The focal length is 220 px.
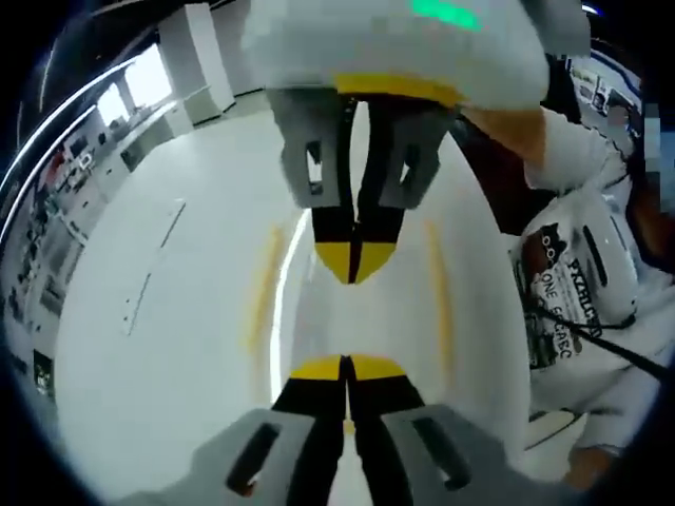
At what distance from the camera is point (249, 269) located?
0.271 metres

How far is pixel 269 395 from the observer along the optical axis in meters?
0.184

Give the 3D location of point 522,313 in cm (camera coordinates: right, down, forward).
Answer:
(22.0, 7.5, 20.1)

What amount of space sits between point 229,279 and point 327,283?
5.19 inches

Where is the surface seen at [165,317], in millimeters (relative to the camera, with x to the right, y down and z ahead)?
(-257, 94, 236)

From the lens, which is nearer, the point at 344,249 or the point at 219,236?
the point at 344,249

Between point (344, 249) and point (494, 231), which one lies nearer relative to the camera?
point (344, 249)

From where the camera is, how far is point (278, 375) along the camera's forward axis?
0.643 ft

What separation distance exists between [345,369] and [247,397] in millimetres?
163

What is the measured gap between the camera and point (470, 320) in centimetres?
20.8

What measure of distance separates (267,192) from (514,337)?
418 mm

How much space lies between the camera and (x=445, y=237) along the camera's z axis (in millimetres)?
273

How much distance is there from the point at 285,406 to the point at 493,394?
223mm

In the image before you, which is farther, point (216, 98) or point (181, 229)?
point (216, 98)

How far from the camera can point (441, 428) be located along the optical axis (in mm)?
46

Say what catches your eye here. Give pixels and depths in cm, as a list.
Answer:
- white lid [316,316]: 23.0 cm

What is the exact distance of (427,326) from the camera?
8.36 inches

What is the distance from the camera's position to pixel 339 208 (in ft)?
0.398
